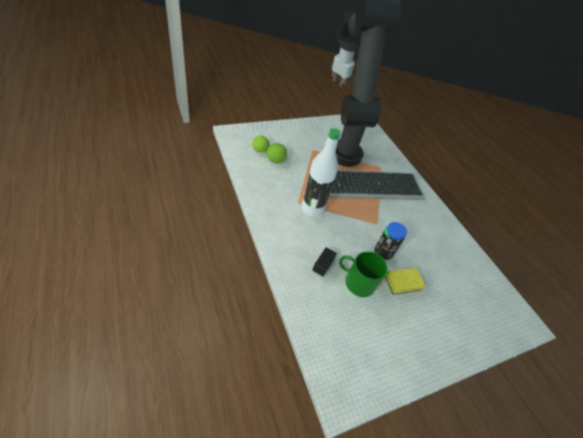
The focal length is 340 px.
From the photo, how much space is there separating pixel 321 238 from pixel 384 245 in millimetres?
190

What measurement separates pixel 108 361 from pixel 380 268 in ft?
3.755

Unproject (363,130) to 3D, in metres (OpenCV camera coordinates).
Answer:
(0.251, -0.309, 1.210)

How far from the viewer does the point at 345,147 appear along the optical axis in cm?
126.0

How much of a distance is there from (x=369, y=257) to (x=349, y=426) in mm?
407

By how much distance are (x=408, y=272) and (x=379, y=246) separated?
0.108 m

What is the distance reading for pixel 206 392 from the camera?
135.1 cm

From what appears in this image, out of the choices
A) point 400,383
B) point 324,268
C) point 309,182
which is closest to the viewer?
point 400,383

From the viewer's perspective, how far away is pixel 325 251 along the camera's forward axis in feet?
3.216

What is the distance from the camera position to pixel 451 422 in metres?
1.413

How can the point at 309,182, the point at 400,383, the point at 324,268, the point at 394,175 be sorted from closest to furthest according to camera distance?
the point at 400,383, the point at 324,268, the point at 309,182, the point at 394,175

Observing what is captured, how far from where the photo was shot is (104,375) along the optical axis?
1338 millimetres

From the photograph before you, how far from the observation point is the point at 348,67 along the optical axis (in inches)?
53.26

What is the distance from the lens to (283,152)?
3.960 feet

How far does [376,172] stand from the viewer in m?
1.278

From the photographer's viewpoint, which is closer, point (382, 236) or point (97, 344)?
point (382, 236)

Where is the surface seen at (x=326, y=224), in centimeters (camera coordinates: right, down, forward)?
(11.1, 1.9, 109.4)

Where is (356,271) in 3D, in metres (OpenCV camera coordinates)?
(0.168, 0.135, 0.890)

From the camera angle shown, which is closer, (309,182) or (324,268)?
(324,268)

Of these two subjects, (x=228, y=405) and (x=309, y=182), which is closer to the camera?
(x=309, y=182)

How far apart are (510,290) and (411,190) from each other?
17.33 inches

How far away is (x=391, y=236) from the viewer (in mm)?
961

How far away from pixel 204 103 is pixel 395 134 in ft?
4.933
